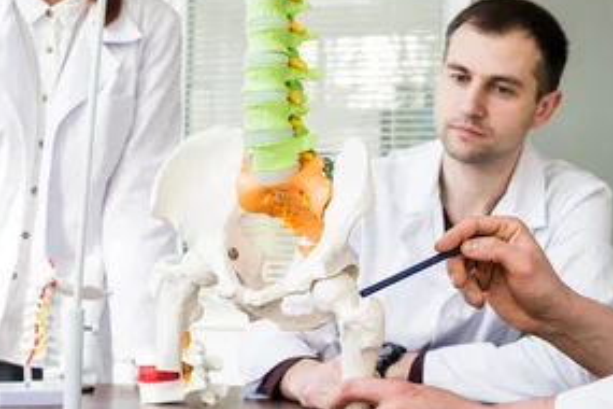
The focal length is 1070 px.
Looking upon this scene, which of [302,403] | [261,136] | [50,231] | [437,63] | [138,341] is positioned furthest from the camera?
[437,63]

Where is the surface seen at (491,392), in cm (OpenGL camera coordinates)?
(24, -25, -143)

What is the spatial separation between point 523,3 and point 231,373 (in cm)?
185

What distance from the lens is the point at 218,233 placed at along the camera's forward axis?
119 centimetres

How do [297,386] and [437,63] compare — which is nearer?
[297,386]

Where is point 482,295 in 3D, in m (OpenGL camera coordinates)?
(0.20, -0.11, -1.24)

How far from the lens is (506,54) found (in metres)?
2.09

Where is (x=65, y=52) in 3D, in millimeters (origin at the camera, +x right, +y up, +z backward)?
(-477, 300, -2102)

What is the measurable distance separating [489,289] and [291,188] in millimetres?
285

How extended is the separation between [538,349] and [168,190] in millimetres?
562

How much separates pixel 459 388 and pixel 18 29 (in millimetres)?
1147

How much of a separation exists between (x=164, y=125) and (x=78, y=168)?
7.4 inches

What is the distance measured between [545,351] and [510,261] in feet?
0.94

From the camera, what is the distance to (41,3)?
2086 mm

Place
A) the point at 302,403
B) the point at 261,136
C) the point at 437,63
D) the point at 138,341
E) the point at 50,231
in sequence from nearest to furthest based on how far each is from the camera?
the point at 261,136
the point at 302,403
the point at 138,341
the point at 50,231
the point at 437,63

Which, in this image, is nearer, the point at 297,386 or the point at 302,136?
the point at 302,136

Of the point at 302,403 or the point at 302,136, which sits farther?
the point at 302,403

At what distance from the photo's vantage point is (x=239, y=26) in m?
3.89

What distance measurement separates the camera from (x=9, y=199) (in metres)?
2.03

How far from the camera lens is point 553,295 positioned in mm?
1238

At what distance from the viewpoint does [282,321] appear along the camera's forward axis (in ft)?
3.85

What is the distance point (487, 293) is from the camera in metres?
1.26

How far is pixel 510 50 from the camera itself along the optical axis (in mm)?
2095
